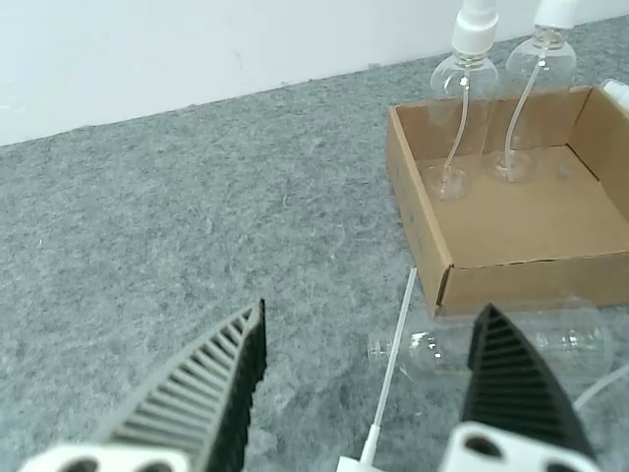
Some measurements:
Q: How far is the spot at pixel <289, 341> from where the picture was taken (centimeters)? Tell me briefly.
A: The camera is separated from the spot at pixel <289, 341> by 28.2 cm.
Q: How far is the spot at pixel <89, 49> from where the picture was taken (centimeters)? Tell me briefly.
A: The camera is separated from the spot at pixel <89, 49> by 45.0 cm.
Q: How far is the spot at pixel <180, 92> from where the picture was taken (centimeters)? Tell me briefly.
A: The camera is separated from the spot at pixel <180, 92> by 50.2 cm.
